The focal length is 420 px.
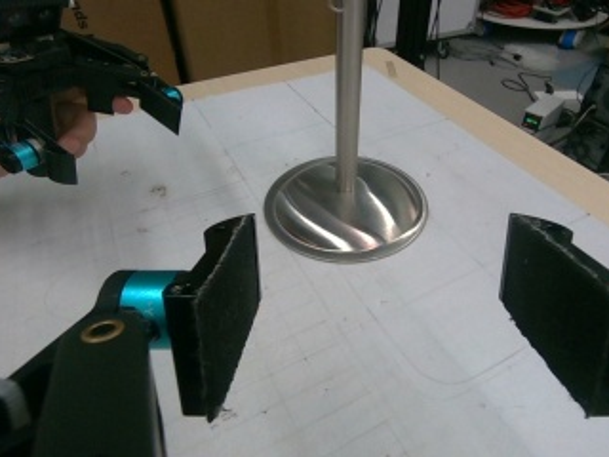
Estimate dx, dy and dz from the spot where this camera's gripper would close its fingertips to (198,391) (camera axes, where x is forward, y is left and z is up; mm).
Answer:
(-39, 36, -21)

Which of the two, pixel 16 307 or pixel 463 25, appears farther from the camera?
pixel 463 25

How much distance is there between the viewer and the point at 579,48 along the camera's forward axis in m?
2.33

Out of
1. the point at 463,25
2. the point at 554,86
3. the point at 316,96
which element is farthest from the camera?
the point at 463,25

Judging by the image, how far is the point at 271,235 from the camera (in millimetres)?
356

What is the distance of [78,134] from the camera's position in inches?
12.83

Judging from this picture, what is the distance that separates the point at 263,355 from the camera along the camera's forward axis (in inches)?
10.67

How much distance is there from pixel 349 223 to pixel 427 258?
0.232 ft

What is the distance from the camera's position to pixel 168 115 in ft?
1.03

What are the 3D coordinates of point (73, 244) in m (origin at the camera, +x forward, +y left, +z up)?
(0.361, 0.192, -0.014)

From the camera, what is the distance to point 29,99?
0.27 metres

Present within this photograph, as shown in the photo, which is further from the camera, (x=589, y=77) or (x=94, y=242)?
(x=589, y=77)

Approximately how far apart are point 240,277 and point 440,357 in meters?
0.21

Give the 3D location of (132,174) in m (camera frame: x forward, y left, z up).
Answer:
(0.434, 0.173, 0.055)

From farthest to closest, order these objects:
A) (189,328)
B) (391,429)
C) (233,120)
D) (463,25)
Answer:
(463,25) > (233,120) > (391,429) > (189,328)

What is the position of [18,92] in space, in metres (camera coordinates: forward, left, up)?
(0.266, 0.174, 0.083)

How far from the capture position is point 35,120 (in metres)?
0.27

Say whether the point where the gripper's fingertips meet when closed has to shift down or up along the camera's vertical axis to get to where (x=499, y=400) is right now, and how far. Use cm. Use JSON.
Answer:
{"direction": "down", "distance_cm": 9.7}

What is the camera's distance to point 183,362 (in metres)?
0.07

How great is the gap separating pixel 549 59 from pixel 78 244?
2.62 meters

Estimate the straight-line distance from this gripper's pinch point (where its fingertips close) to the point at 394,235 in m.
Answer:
0.23

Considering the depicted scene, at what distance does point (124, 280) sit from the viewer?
0.08m

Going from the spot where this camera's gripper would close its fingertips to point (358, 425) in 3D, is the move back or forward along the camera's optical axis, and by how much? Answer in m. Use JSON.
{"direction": "forward", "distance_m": 0.122}

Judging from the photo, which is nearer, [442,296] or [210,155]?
[442,296]

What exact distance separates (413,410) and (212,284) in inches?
8.08

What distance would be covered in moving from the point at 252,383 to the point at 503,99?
6.719ft

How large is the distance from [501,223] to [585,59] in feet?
8.31
